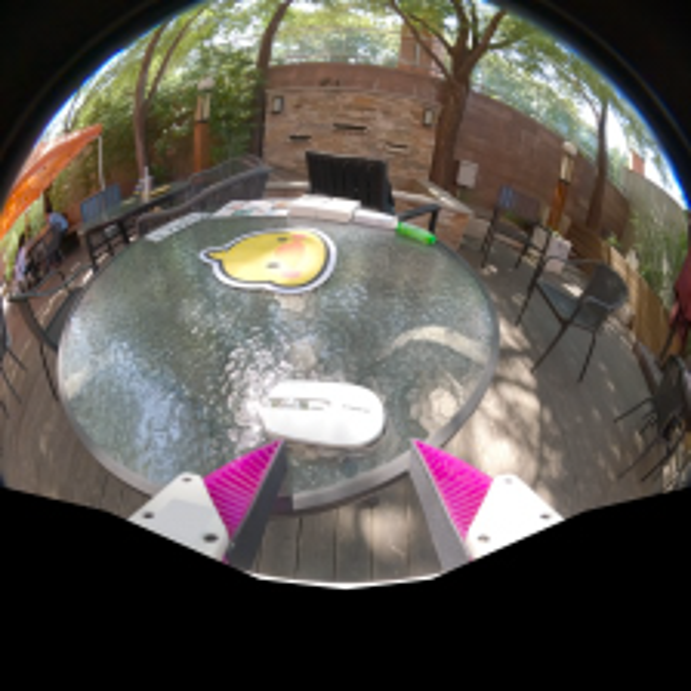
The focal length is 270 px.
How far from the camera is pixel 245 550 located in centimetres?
7.1

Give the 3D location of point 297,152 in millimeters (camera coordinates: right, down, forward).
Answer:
(-738, -2936, 3309)

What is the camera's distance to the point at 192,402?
0.698ft

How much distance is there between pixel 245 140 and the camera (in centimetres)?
274.1

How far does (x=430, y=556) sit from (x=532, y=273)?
3026 millimetres

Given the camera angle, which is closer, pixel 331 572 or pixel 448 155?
pixel 331 572

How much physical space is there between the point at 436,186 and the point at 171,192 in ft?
11.025

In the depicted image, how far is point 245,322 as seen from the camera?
0.299 m

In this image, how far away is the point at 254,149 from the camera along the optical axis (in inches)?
119.80

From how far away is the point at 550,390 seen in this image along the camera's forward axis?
4.084 feet

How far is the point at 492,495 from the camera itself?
0.086 meters

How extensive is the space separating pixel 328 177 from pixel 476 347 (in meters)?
1.113

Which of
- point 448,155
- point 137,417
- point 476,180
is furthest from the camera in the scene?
point 476,180

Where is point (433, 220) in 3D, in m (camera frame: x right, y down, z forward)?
(0.480, -0.680, 1.316)

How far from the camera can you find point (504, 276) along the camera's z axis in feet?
7.292

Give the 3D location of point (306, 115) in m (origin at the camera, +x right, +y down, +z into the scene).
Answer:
(-0.580, -3.405, 2.862)

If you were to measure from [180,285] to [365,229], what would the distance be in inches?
15.67

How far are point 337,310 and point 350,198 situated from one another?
0.960 m

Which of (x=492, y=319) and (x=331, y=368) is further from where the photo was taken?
(x=492, y=319)

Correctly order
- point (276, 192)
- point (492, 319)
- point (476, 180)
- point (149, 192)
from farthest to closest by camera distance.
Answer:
point (476, 180) > point (276, 192) > point (149, 192) > point (492, 319)

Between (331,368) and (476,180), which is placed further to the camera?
(476,180)

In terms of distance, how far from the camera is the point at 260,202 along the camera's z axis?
0.678 meters

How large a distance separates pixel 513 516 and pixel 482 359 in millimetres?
259
